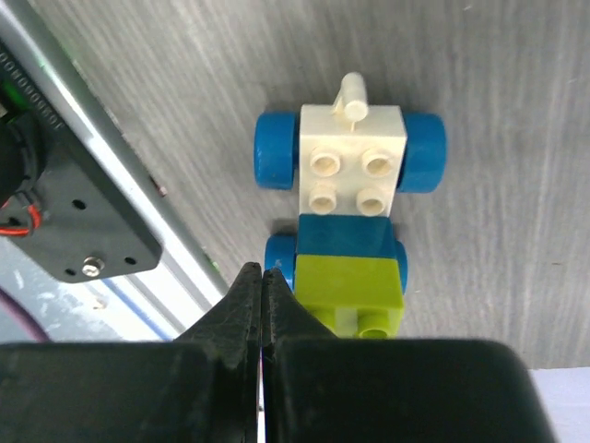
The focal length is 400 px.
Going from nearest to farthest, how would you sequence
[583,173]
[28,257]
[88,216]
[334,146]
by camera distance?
[334,146]
[583,173]
[88,216]
[28,257]

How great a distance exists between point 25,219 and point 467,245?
8.26 inches

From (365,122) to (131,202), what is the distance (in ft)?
0.38

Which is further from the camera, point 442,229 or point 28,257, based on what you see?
point 28,257

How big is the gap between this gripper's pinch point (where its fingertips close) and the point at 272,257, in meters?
0.03

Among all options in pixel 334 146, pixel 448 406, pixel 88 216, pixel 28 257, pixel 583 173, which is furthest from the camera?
pixel 28 257

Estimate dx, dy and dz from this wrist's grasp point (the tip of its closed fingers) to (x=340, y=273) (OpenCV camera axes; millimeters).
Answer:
(27, -3, -15)

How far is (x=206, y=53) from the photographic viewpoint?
0.13 m

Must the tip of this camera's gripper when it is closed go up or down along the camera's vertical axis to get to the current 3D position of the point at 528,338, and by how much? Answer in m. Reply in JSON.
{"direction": "down", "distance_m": 0.049}

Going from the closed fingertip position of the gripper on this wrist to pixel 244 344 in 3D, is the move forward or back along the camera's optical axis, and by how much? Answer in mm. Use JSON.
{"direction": "back", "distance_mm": 73}

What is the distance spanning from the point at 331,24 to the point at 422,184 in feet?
0.19

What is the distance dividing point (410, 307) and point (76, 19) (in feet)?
0.67

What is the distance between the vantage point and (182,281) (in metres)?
0.22

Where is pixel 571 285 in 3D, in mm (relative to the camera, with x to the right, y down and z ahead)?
(136, 32, 203)

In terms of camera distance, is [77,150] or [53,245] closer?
[77,150]

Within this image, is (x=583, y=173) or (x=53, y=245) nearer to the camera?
(x=583, y=173)

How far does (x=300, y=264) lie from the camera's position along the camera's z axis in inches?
5.30

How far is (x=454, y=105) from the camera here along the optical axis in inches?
5.53

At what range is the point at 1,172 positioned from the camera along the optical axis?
13.5 centimetres

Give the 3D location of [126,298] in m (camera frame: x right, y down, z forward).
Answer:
(-0.104, 0.048, 0.239)

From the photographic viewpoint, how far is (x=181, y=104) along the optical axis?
14.6 centimetres

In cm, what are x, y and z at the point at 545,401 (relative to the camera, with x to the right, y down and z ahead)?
(16.9, 12.2, 27.7)

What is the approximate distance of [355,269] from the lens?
0.13 m

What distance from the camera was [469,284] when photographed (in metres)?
0.21

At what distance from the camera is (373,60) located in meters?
0.13

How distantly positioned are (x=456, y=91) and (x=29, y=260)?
0.766 feet
